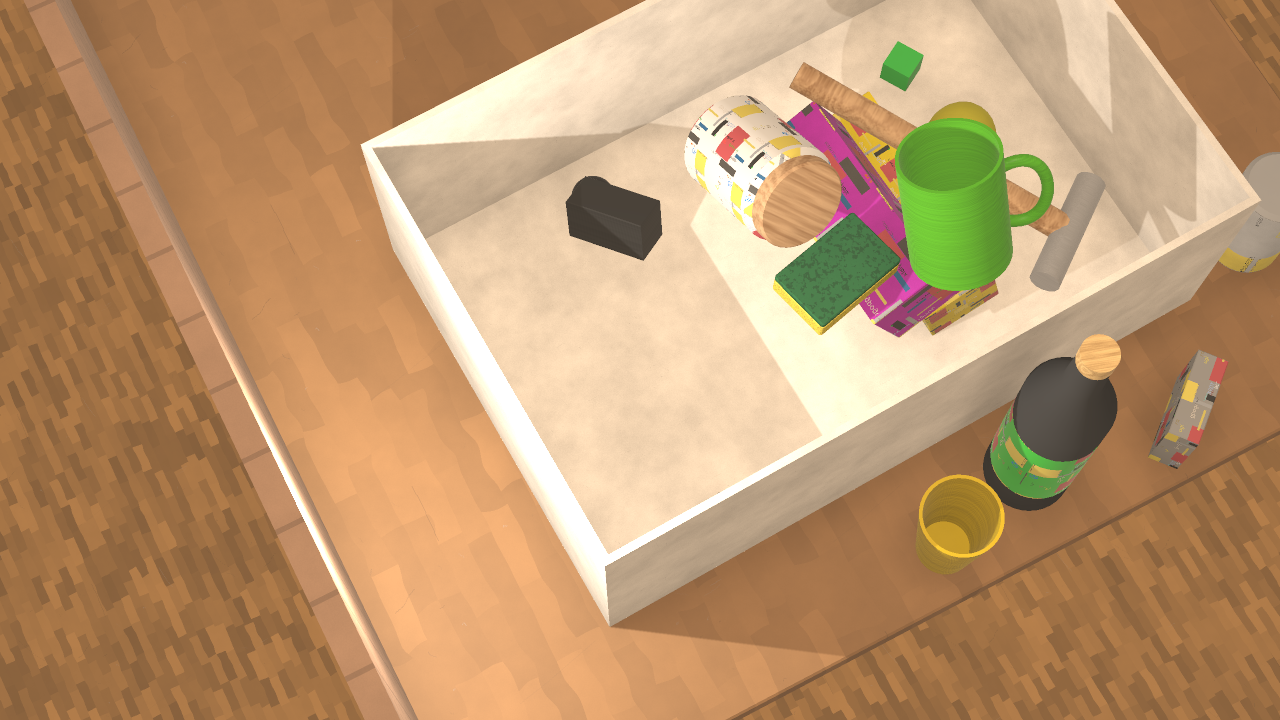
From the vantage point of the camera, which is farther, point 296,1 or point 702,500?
point 296,1

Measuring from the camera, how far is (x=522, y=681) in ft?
5.536

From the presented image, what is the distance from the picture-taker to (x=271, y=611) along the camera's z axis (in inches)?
104.03

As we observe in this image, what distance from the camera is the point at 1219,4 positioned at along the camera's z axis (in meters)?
2.940

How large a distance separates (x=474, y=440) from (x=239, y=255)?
0.280 metres

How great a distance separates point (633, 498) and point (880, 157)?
369 mm

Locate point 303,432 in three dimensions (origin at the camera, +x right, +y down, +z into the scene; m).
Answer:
(-0.296, 0.064, 1.761)

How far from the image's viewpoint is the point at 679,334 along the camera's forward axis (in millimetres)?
1787

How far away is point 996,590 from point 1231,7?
3.142ft

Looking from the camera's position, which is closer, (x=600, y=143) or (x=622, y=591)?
(x=622, y=591)

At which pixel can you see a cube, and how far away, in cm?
(901,66), 184.5 cm

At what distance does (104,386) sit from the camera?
2.747 metres

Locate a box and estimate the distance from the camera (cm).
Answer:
[1188, 409], 168.7 cm

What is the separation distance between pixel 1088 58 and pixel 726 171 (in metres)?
0.354

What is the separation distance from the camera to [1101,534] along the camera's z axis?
105.30 inches

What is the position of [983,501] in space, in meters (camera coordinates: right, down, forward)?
(0.284, 0.117, 1.657)

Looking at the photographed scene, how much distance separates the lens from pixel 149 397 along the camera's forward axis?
8.995 ft

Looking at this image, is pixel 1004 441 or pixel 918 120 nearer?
pixel 1004 441

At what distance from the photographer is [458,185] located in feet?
5.765
